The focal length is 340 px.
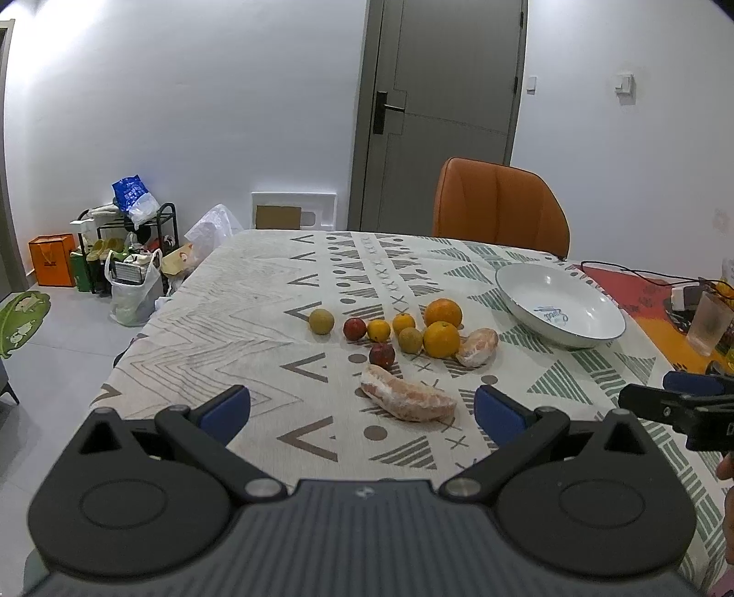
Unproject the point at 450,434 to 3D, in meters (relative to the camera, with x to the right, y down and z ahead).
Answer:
(0.068, 0.101, 0.251)

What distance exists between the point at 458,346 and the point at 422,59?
1.697m

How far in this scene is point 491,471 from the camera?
6.5cm

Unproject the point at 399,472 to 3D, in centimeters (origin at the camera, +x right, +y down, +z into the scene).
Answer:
(2.5, 11.5, 21.9)

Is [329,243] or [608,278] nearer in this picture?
[329,243]

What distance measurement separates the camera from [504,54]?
4.532 ft

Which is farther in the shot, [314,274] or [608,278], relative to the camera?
[608,278]

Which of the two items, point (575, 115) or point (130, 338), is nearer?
point (575, 115)

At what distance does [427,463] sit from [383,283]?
0.276 m

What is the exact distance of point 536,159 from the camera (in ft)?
4.763

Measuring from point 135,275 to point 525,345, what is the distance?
1.669 m

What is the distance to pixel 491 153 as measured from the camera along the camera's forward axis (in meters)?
1.671

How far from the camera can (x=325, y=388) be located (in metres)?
0.286

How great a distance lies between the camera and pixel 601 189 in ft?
3.394

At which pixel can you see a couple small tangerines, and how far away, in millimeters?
(379, 329), 348 millimeters

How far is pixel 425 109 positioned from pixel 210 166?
117.2 centimetres

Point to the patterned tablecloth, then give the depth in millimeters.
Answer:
(256, 293), 407 millimeters

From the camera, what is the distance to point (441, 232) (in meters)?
0.809

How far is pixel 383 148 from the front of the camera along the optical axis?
1634 millimetres
